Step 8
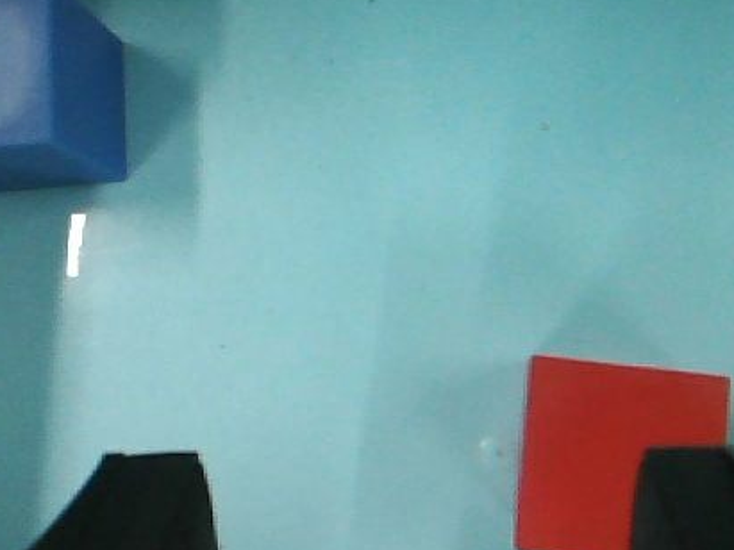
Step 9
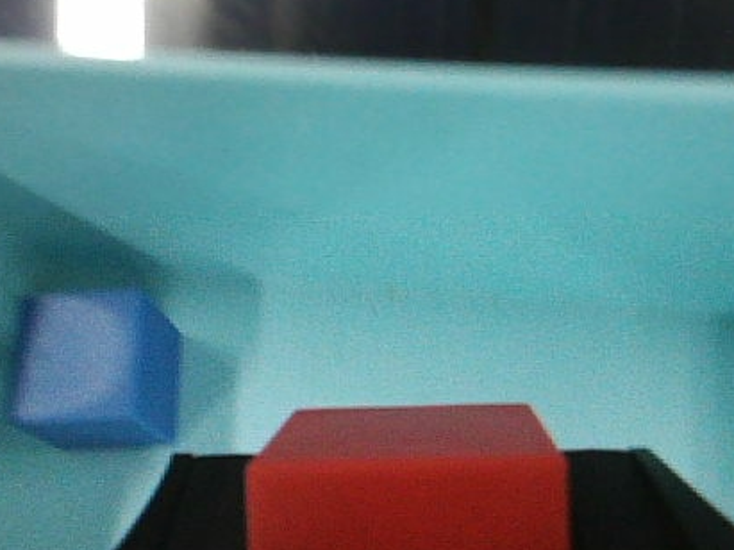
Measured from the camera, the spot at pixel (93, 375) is 23.0 cm away.
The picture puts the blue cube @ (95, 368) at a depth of 23.1 cm.
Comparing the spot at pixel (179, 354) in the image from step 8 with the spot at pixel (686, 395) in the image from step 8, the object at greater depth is the spot at pixel (179, 354) in the image from step 8.
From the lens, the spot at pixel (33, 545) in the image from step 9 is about 25.1 cm away.
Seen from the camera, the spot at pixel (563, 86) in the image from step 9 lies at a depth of 17.2 cm.
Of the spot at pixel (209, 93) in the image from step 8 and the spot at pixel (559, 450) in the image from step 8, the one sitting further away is the spot at pixel (209, 93) in the image from step 8.
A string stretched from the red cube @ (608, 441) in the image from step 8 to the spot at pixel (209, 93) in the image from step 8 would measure 12.1 cm.
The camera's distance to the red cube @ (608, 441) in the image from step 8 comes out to 16.2 cm.
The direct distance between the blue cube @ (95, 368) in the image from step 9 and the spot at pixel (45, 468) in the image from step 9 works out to 4.7 cm.
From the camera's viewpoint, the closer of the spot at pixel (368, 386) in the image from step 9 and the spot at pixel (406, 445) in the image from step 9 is the spot at pixel (406, 445) in the image from step 9.
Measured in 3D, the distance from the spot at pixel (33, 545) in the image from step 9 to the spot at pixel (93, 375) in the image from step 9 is 5.8 cm.
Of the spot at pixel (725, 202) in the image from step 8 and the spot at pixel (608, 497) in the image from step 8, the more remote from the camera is the spot at pixel (725, 202) in the image from step 8.
